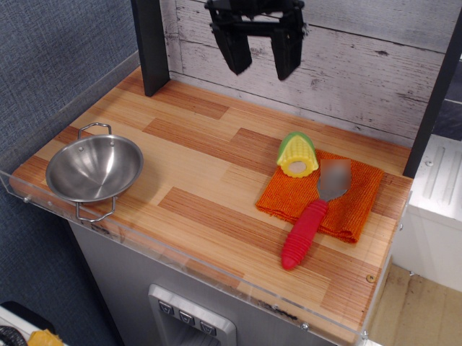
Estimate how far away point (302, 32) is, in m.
0.364
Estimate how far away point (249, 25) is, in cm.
39.1
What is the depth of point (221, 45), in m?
0.414
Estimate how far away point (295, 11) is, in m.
0.350
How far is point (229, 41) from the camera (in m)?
0.411
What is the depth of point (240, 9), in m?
0.375
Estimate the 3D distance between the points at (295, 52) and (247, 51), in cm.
5.7
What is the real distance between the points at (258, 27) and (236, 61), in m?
0.049
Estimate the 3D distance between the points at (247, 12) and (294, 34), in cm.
4.3
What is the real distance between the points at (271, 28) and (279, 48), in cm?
2.0
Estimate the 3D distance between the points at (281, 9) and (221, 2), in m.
0.071
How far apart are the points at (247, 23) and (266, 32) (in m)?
0.024
